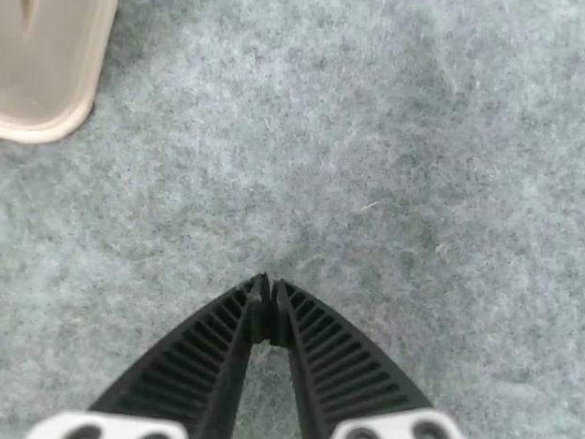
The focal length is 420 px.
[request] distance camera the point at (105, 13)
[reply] Maybe 5.9 in.
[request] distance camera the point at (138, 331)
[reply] Maybe 5.6 in.
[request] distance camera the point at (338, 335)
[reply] Maybe 4.1 in.
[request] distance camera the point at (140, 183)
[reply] Maybe 5.8 in.
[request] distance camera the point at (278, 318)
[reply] Maybe 4.6 in.
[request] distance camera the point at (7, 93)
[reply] Maybe 4.8 in.
